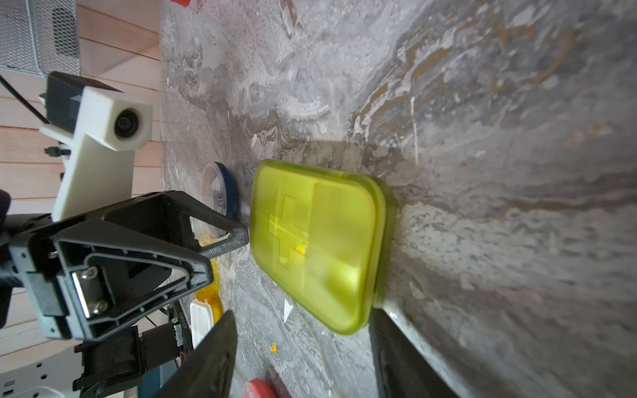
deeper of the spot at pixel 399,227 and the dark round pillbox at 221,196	dark round pillbox at 221,196
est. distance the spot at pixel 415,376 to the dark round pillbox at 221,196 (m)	0.199
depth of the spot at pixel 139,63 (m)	0.509
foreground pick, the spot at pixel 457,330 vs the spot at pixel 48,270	spot at pixel 457,330
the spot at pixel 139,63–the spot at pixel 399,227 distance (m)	0.659
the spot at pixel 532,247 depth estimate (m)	0.068
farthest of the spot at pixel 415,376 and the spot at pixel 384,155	spot at pixel 384,155
